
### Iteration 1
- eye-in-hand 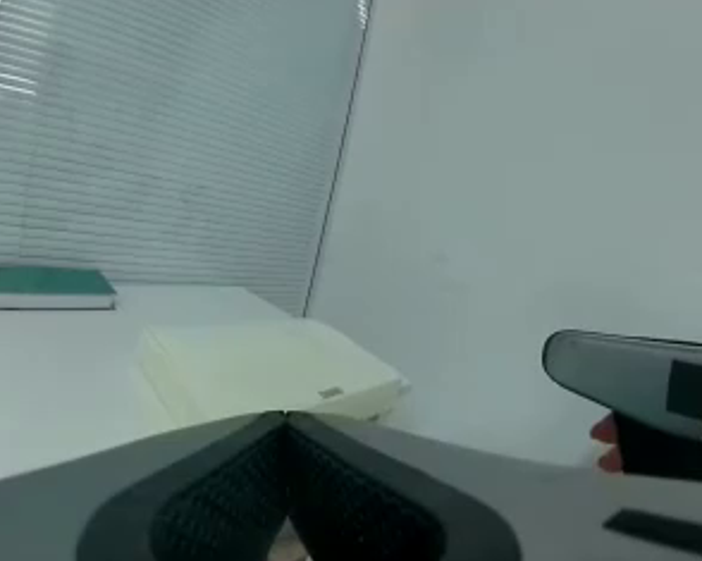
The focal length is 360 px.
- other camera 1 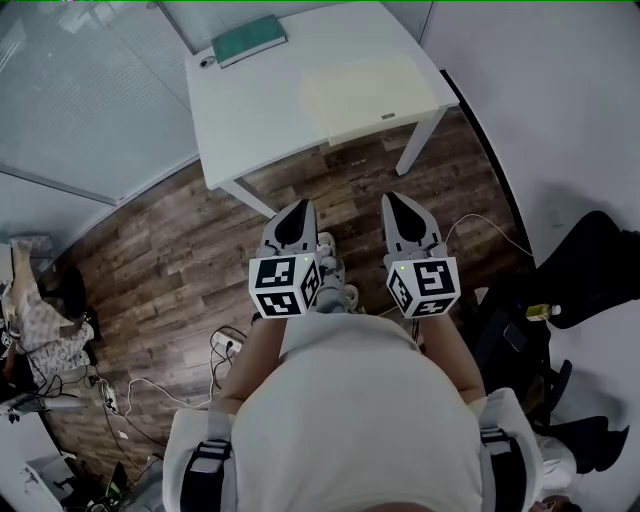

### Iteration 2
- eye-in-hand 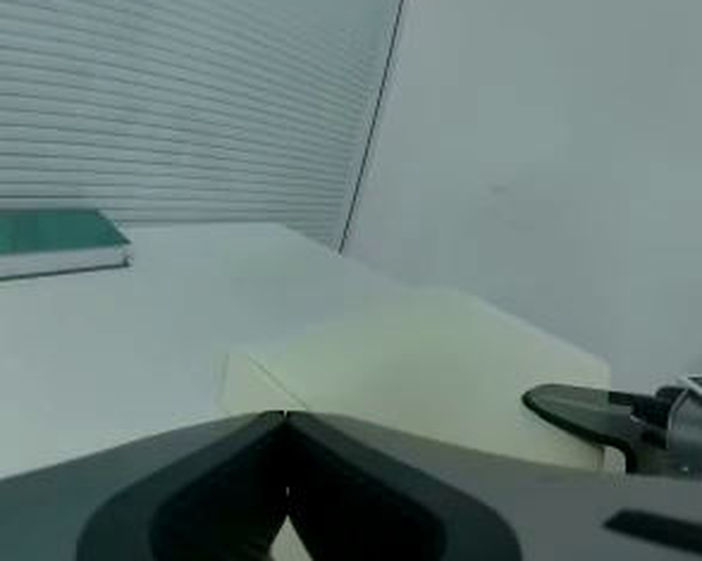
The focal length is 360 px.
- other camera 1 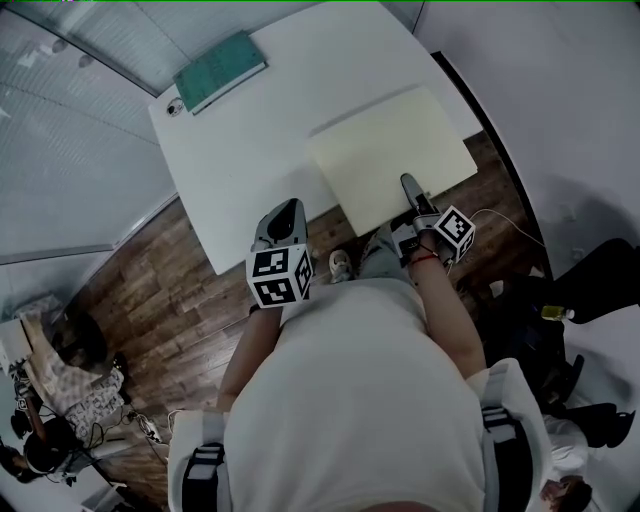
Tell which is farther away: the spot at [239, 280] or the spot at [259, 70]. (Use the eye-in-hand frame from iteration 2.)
The spot at [259, 70]
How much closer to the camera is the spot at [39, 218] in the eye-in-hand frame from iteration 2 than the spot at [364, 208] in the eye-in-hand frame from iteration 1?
80.4 centimetres
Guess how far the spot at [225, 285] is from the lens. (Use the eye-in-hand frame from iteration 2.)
47.6 centimetres
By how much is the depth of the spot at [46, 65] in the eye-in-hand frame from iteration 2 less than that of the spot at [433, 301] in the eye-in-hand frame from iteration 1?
78.0 centimetres
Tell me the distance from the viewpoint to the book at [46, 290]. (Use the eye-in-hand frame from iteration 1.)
54.0 centimetres
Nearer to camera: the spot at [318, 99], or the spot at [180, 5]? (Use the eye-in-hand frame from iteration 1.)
The spot at [180, 5]
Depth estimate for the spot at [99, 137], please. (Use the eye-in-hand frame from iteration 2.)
47.2 centimetres
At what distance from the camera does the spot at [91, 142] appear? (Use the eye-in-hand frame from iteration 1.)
64.0 centimetres
